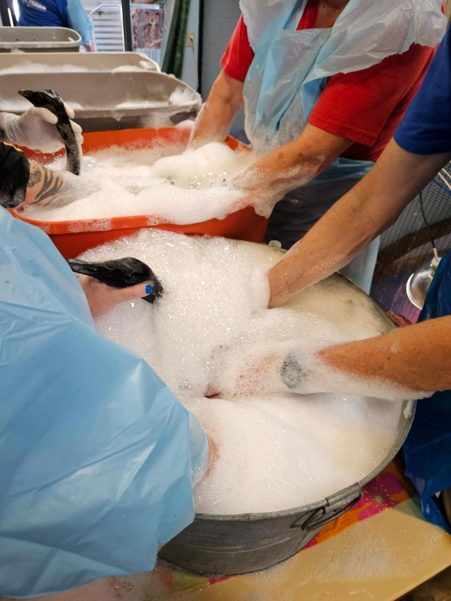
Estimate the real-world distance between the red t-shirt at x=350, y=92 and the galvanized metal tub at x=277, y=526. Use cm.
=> 93.2 centimetres
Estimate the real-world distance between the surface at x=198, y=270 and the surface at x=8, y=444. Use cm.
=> 71.4 centimetres
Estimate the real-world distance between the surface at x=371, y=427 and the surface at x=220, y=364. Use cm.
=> 34.0 centimetres
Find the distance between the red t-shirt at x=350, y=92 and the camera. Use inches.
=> It's 41.9 inches away.
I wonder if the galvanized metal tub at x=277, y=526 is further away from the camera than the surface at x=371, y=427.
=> Nope.
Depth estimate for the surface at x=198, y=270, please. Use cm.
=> It's roughly 115.9 centimetres from the lens.
